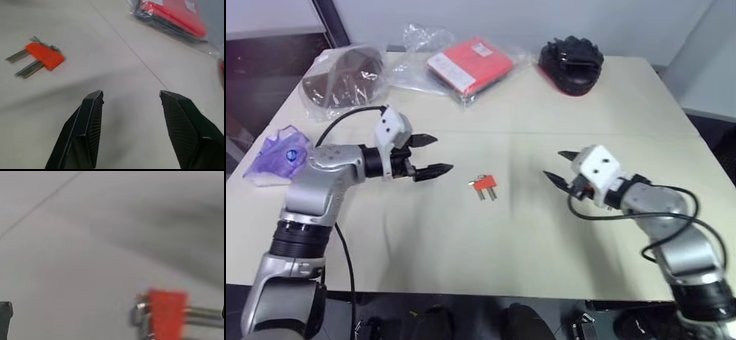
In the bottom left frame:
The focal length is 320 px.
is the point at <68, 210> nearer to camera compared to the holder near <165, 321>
no
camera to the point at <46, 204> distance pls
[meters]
Roughly 0.310 meters from the viewpoint.
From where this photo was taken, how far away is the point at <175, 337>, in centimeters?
Close to 19.9 centimeters.
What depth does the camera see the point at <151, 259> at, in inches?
10.1 inches.
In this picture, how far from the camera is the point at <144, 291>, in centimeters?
Estimated at 23.0 centimeters.
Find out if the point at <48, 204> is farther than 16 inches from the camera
no
